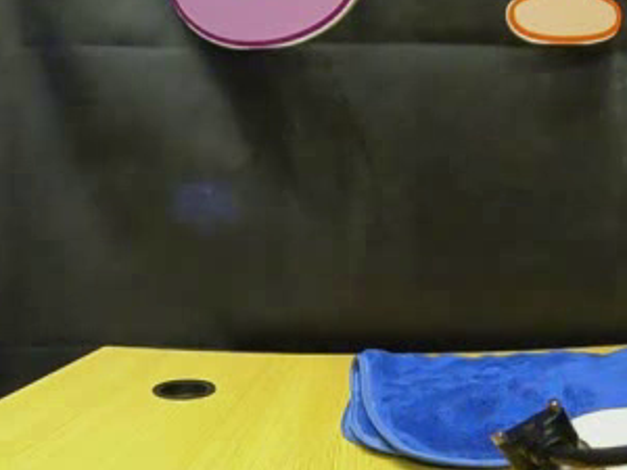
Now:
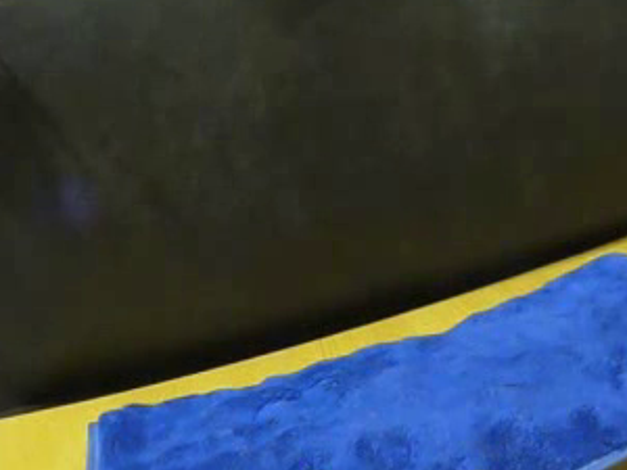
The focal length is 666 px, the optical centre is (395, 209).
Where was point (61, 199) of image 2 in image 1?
[348, 202]
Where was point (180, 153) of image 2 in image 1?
[447, 195]
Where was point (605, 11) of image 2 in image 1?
out of view
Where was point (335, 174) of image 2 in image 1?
[547, 238]
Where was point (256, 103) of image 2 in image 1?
[511, 175]
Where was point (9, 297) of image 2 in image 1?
[274, 262]
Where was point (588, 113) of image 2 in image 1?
out of view
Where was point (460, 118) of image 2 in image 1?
out of view
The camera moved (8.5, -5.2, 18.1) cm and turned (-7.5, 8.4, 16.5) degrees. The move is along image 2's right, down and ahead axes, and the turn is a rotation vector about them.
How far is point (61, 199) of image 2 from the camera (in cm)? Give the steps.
Same point in image 1: (348, 202)
Lens distortion: too large to triangulate
Depth by eye ≈ 41.8 cm
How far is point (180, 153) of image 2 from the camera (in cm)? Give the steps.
Same point in image 1: (447, 195)
Lens distortion: too large to triangulate
Depth by eye ≈ 42.9 cm
